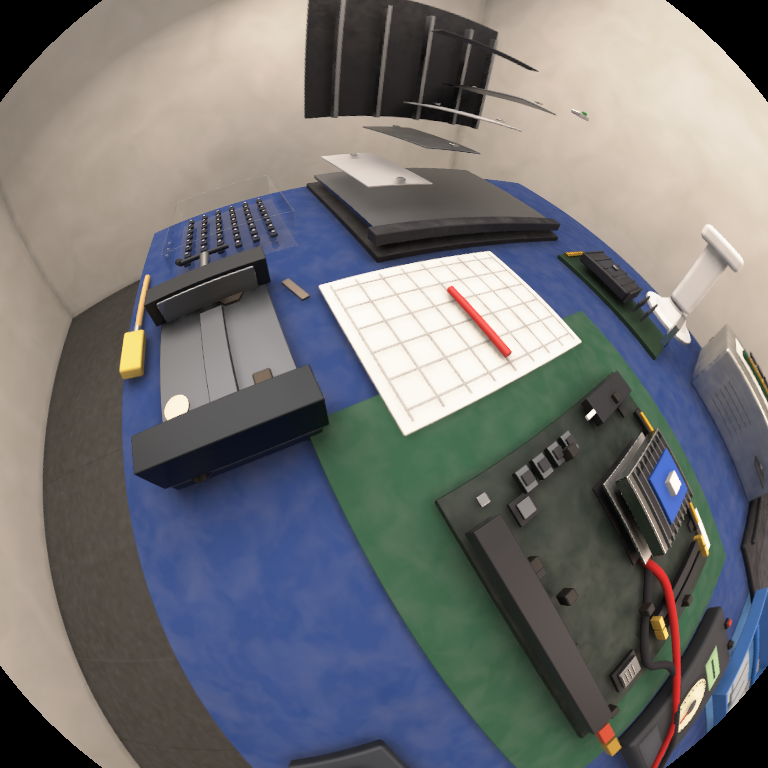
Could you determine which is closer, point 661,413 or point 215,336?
point 215,336

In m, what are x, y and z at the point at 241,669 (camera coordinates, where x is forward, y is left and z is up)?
(0.184, 0.166, -0.334)

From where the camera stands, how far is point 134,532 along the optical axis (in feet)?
0.814

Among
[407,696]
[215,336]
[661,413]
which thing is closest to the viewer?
[407,696]

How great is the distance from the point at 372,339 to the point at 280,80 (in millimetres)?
2091

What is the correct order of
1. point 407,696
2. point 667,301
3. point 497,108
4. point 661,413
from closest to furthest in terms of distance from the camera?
point 407,696 < point 661,413 < point 667,301 < point 497,108

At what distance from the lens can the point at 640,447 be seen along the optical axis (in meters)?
0.310

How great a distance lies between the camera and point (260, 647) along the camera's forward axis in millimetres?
207

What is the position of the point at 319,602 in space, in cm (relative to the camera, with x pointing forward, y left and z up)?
(25.0, 7.2, -24.4)

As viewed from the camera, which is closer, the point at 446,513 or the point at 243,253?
the point at 446,513

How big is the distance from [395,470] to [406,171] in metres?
0.750

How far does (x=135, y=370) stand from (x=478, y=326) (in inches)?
23.63

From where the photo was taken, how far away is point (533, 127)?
1276mm

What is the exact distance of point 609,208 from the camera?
1165mm

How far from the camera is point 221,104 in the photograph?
0.978 metres

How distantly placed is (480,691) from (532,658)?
0.244 ft

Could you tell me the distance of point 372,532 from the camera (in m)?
0.295

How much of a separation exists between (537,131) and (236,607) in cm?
264.1

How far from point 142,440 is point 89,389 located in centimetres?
174.5

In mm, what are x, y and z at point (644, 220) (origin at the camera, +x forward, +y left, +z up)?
(989, -1535, 964)

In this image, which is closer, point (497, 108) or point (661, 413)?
point (661, 413)

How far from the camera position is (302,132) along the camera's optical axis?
1430 mm

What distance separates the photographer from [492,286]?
1.804 feet
